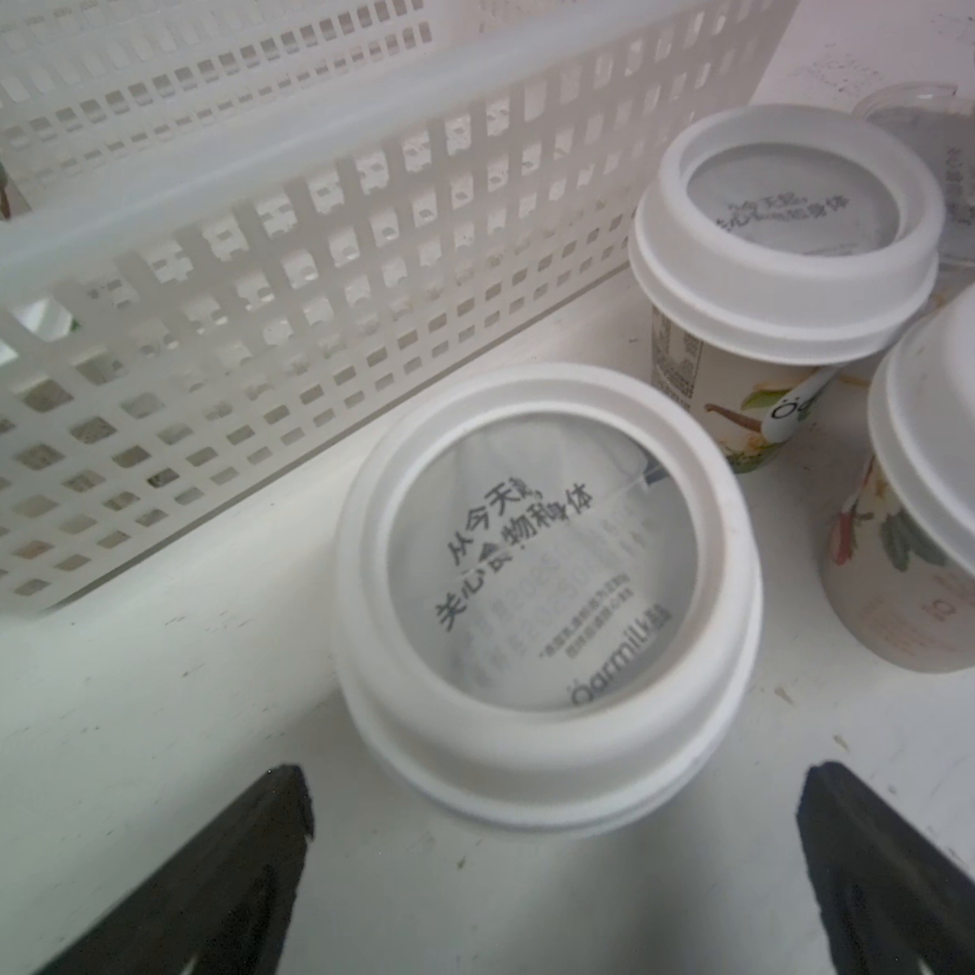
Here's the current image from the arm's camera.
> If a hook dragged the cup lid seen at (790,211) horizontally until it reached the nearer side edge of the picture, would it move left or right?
Right.
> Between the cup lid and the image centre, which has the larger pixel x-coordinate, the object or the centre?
The object.
